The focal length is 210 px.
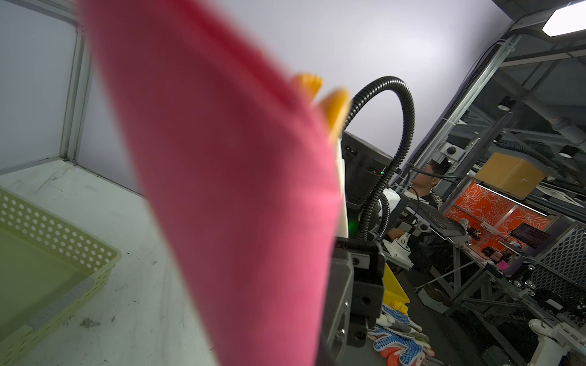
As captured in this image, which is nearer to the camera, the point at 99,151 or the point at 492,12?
the point at 492,12

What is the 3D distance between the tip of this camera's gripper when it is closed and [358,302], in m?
0.083

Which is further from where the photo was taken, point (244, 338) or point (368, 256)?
point (368, 256)

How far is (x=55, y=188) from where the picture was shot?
1.730ft

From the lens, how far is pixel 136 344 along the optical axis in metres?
0.364

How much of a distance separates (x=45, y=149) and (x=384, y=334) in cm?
114.5

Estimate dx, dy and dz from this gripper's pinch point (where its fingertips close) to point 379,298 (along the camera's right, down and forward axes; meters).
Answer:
(0.067, 0.028, 0.053)

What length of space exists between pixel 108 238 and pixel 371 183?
0.603 m

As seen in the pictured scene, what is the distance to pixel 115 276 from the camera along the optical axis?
1.421 feet

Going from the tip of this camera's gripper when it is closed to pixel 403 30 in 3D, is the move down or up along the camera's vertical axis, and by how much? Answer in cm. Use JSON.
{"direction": "up", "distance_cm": 43.4}

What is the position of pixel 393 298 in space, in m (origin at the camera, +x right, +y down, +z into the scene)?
(0.396, 0.412, 0.769)

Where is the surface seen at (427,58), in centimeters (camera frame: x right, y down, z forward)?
(40.3, -32.7, 59.0)

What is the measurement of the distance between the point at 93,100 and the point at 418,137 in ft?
3.328

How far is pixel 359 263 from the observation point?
14.9cm

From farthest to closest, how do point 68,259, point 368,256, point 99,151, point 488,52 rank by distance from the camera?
1. point 99,151
2. point 488,52
3. point 68,259
4. point 368,256

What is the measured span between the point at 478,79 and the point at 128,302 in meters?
1.018

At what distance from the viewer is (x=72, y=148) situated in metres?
0.649

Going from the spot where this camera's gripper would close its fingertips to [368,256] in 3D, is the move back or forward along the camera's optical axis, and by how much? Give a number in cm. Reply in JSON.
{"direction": "forward", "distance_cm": 5.3}

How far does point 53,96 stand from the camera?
1.823 ft

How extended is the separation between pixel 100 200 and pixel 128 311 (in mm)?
325

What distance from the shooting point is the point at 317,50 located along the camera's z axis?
573mm

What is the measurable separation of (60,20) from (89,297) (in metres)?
0.601

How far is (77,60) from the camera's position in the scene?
561mm

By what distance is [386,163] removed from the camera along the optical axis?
19.2cm

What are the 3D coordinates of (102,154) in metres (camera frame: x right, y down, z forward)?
(-0.605, -0.078, 0.671)

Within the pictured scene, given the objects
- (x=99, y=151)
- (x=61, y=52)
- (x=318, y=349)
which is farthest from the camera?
(x=99, y=151)

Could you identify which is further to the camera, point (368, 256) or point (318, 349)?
point (368, 256)
